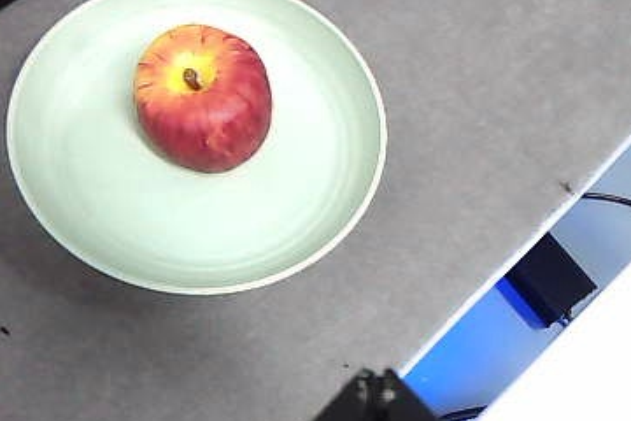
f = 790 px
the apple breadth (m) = 0.068
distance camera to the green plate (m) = 0.426
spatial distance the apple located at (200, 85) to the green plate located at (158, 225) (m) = 0.081
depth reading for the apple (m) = 0.399
